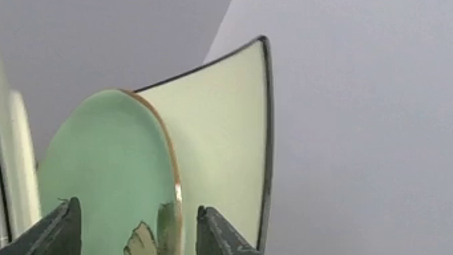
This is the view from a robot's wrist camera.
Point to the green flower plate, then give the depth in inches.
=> [116, 230], 12.7 inches
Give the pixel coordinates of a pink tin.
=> I don't see the pink tin anywhere in the frame.
